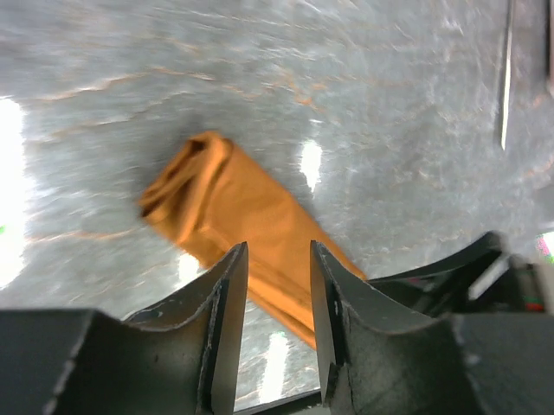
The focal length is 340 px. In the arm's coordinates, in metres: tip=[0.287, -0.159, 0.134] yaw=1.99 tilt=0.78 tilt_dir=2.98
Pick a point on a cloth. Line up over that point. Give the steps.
Cloth: at (212, 201)
Where the gripper would land: (212, 206)
Gap right in the image ≈ -0.001 m
Gap up in the image ≈ 0.004 m
Image right, in the arm's axes = (cos(yaw), sin(yaw)) = (cos(1.99), sin(1.99)) = (-0.407, 0.913)
Image up, in the arm's axes = (-sin(yaw), cos(yaw)) = (-0.913, -0.407)
Move = gap right × image right + gap up × image up = -0.001 × (-0.407, 0.913) + 0.004 × (-0.913, -0.407) = (-0.003, -0.003) m
Goal = tip + move = (0.287, -0.159) + (-0.003, -0.003) = (0.284, -0.162) m
Length of the move = √((-0.003)² + (-0.003)²) = 0.004 m
Lined up to begin with (within 0.02 m)? 0.004 < 0.02, so yes
